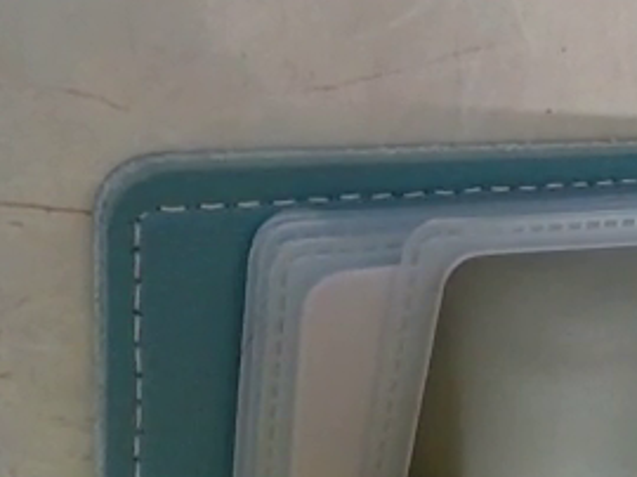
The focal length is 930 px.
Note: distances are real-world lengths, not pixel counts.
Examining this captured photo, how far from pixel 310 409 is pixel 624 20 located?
0.05 meters

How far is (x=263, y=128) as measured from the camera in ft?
0.25

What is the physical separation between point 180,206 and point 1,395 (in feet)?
0.07

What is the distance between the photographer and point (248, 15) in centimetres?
7.2

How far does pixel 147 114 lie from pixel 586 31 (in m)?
0.04

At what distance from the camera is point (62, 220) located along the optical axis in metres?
0.07

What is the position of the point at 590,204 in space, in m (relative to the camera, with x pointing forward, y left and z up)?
(0.086, -0.026, 0.003)

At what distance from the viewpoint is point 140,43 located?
0.07m

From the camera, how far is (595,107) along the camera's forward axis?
88 mm

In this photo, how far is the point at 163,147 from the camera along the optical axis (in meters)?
0.07

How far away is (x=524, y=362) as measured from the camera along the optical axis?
88 millimetres

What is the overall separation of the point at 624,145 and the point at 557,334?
20 mm

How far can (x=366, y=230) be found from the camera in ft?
0.25

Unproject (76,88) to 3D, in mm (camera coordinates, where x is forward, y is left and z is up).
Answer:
(70, 18, 11)

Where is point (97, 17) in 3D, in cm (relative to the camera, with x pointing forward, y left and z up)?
(6.8, 1.6, 1.6)

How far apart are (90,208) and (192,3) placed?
1.8 cm

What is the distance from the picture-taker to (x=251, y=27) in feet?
0.24
